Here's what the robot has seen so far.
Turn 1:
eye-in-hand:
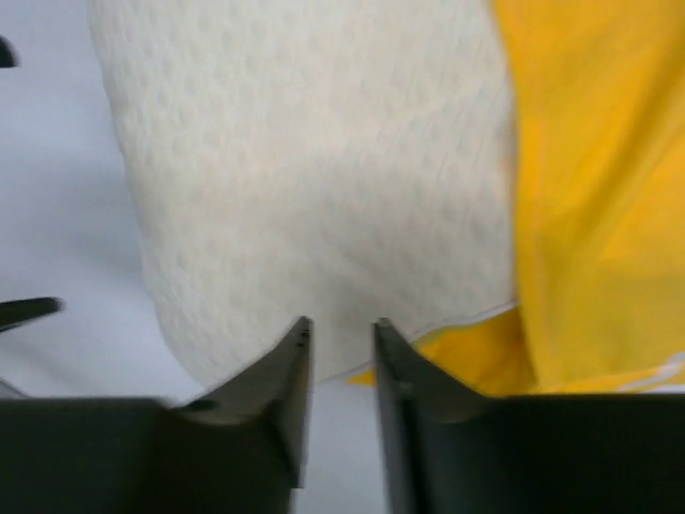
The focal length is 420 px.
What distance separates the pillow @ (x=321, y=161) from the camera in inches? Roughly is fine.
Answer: 8 inches
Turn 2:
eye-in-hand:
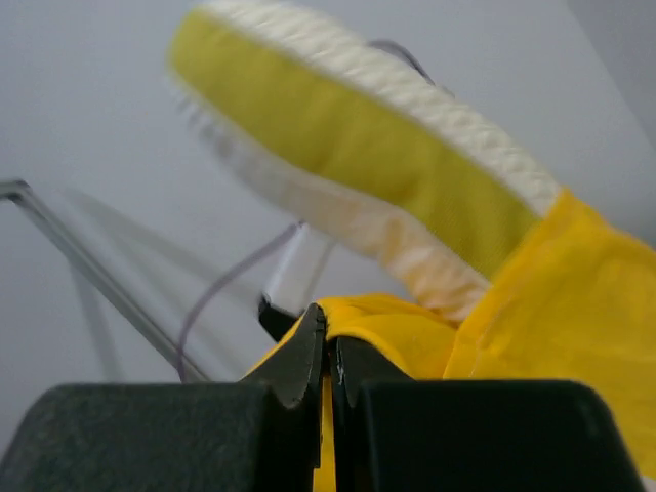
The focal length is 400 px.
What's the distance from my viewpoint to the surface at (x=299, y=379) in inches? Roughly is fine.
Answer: 3 inches
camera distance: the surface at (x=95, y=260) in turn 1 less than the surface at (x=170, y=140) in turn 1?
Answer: no
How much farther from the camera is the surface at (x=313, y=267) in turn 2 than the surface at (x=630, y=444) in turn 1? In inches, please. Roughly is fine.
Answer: 21 inches
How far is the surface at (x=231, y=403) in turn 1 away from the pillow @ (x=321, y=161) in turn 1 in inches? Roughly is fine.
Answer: 6 inches
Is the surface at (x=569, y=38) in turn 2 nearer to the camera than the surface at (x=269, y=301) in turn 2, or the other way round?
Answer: the surface at (x=269, y=301) in turn 2
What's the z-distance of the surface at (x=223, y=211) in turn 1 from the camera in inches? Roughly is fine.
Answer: 8 inches
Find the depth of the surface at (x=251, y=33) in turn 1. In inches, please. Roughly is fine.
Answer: 8 inches
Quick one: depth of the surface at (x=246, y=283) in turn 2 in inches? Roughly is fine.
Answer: 32 inches
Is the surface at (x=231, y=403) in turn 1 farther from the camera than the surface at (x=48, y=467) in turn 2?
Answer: yes
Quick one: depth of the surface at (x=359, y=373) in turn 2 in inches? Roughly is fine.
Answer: 3 inches
